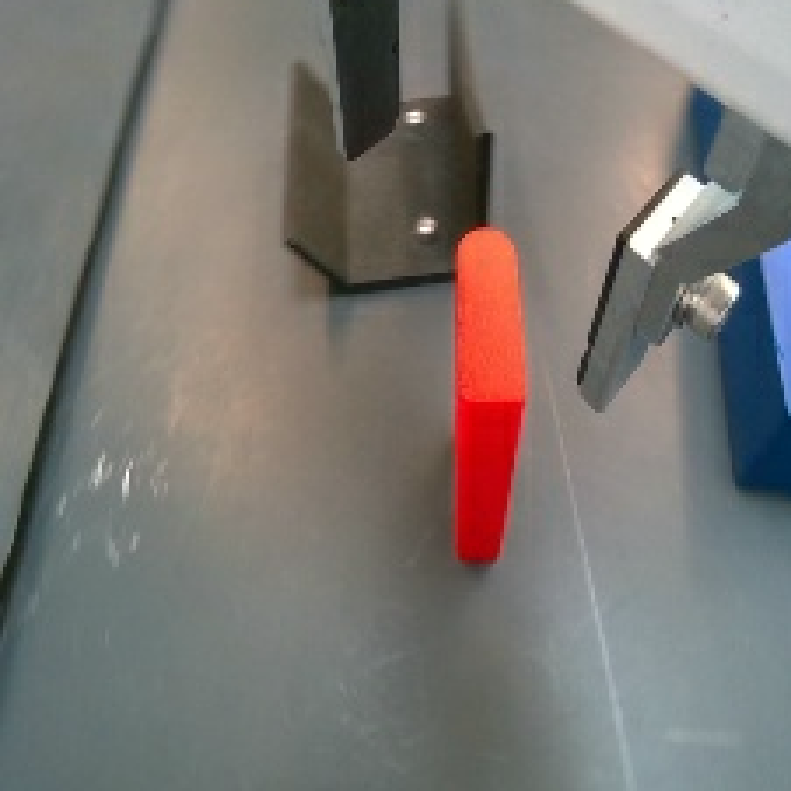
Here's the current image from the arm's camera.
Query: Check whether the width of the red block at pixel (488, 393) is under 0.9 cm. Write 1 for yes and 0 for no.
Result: 0
